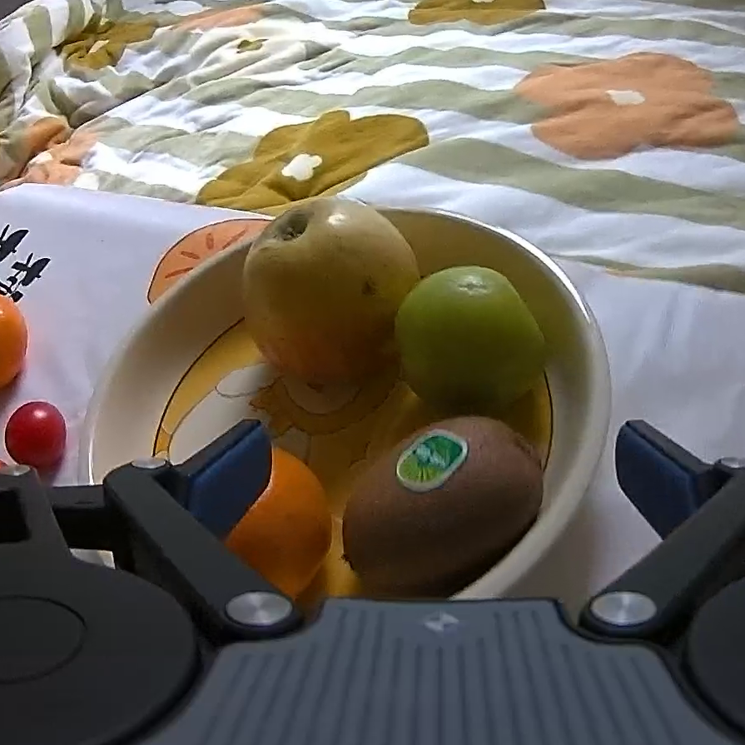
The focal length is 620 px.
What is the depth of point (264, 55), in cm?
104.8
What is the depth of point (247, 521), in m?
0.162
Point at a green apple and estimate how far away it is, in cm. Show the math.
Position in the image: (469, 339)
Edges: (423, 280), (507, 405)
Apparent span = √((507 − 423)² + (405 − 280)²) = 151 px
Physical span ≈ 5.2 cm
Distance from the camera = focal length × physical span / apparent span = 620 × 5.2 / 151 = 21.4 cm
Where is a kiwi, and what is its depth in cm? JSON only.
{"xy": [432, 516], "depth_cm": 16.5}
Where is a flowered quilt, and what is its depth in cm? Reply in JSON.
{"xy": [677, 129], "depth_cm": 67.8}
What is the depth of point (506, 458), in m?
0.174
